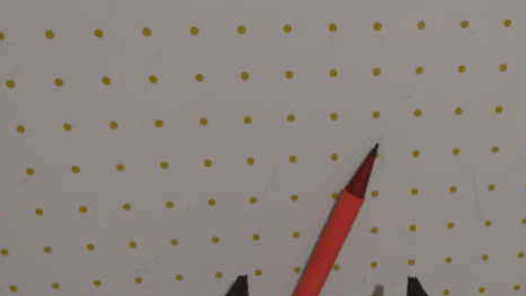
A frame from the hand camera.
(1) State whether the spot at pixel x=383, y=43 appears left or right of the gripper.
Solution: Right.
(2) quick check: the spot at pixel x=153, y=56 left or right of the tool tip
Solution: Left.
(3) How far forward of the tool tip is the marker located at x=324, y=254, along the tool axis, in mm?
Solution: 13 millimeters.
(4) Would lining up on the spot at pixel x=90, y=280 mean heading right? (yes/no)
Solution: No.
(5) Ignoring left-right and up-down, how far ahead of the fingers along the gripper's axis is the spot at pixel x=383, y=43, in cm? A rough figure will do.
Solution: 3 centimeters.
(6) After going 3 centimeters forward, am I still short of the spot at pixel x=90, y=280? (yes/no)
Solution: No.
